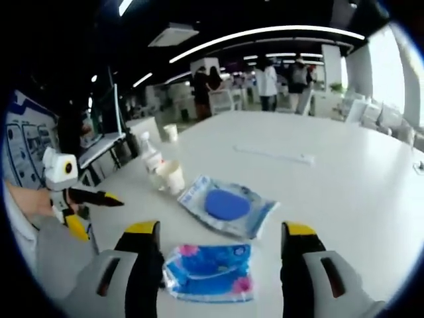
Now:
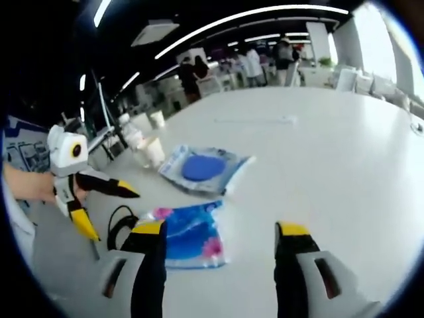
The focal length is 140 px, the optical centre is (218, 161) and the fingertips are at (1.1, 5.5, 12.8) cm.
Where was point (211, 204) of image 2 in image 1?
[239, 247]
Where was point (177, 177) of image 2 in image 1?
[201, 211]
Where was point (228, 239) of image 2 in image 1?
[256, 279]
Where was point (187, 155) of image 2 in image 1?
[209, 187]
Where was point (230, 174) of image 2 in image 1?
[258, 220]
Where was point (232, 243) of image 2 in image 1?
[259, 282]
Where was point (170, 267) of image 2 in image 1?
[199, 301]
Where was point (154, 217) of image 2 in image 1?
[179, 254]
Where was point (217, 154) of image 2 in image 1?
[241, 191]
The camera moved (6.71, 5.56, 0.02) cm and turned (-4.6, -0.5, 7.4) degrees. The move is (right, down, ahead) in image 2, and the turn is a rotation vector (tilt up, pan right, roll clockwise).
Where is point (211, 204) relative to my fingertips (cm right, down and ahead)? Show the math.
Match in image 1: (239, 247)
Lens distortion: too large to triangulate
Estimated depth: about 21.6 cm
Right of the camera: about -1.2 cm
Down from the camera: about 6.8 cm
Offset = (right, down, depth) - fingertips = (-1.2, 6.8, 21.6) - (1.1, 5.5, 12.8) = (-2.3, 1.3, 8.8) cm
If I closed now, would that point be between the fingertips? no
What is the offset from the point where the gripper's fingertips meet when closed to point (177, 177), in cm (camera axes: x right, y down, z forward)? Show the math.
Match in image 1: (201, 211)
Lens distortion: small
With the camera's turn undone = (201, 211) rotated by (4.6, 0.5, -7.4) degrees = (208, 200)
Shift in x = 208 - 177 = 31 px
Pixels from centre = 208 - 218 = -10 px
Depth = (focal length * move right - pixels from centre * move ahead) / shift = (140 * 6.71 - (-10) * 0.02) / 31 = (939.4 - (-0.2)) / 31 = 939.6 / 31 = 30.3 cm
Right of the camera: about -9.1 cm
Down from the camera: about 3.5 cm
Offset = (right, down, depth) - fingertips = (-9.1, 3.5, 30.3) - (1.1, 5.5, 12.8) = (-10.2, -2.0, 17.5) cm
If I closed now, would that point be between the fingertips? no
